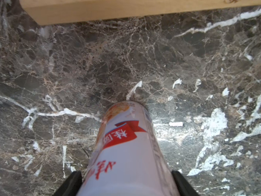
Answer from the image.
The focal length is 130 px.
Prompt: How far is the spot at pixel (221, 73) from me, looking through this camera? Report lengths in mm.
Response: The spot at pixel (221, 73) sits about 158 millimeters away.

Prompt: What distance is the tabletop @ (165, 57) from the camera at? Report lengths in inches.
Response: I'd say 5.9 inches.

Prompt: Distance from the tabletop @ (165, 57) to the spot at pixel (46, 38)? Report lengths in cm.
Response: I get 13.0 centimeters.

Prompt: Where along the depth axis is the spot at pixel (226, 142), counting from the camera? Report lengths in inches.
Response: Looks like 7.3 inches.

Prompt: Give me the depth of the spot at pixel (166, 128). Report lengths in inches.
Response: Its depth is about 6.9 inches.

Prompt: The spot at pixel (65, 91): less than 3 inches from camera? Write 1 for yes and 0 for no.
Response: 0

